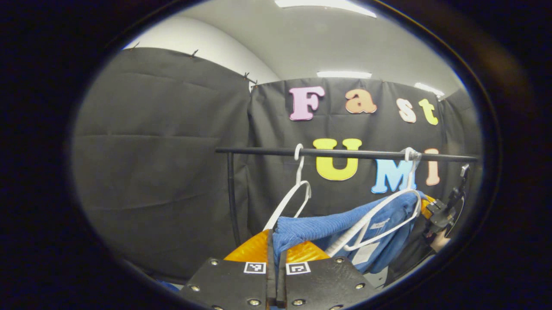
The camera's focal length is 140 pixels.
* **distance from the point at 193,192 to the rail at 345,153:** 825 millimetres
* **distance from the point at 239,211 to the point at 173,86:** 1173 millimetres
* **distance from the point at 269,61 to the point at 309,128:** 2015 millimetres
* **distance from the point at 197,234 to the point at 386,148:** 1491 millimetres
